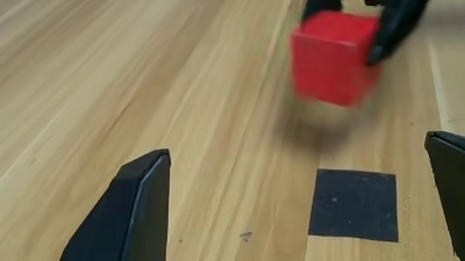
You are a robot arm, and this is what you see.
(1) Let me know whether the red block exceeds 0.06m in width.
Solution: no
